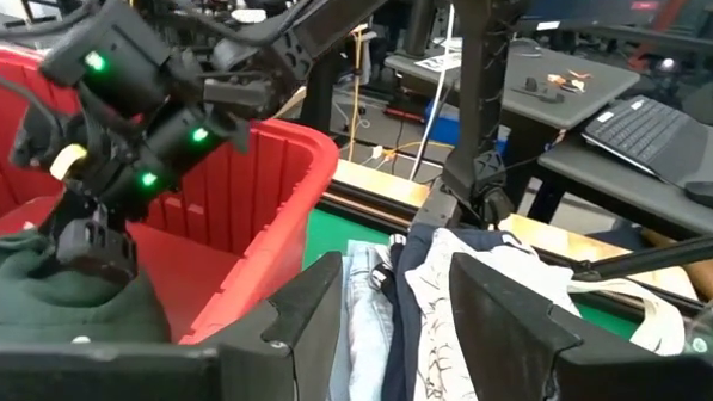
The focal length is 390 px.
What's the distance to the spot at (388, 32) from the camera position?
Roughly 296.6 centimeters.

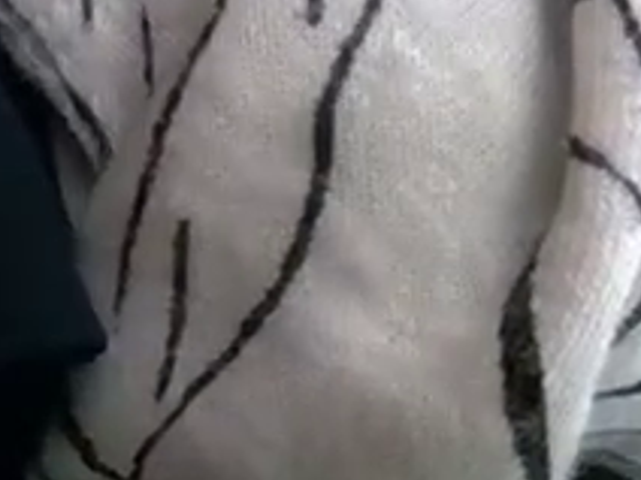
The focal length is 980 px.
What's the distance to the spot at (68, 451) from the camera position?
Roughly 7.9 centimeters.

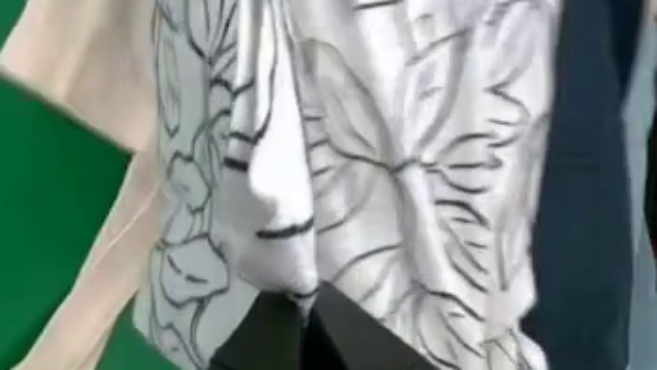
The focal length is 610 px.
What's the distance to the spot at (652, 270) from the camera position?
Roughly 40.0 centimeters.

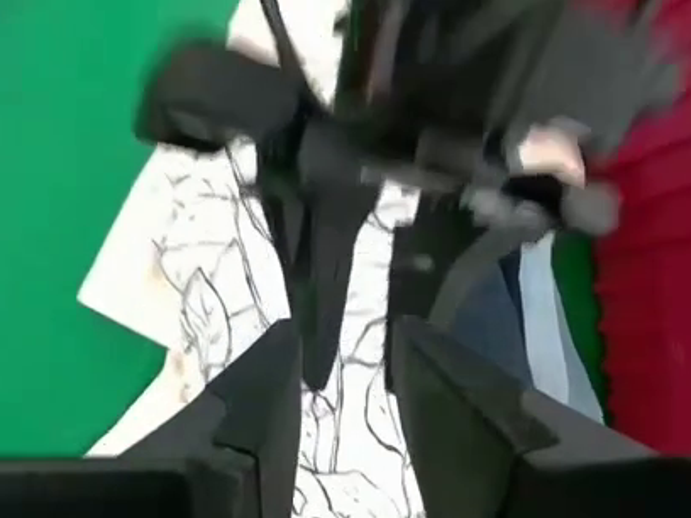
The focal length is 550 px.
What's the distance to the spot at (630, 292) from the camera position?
Roughly 43.8 centimeters.

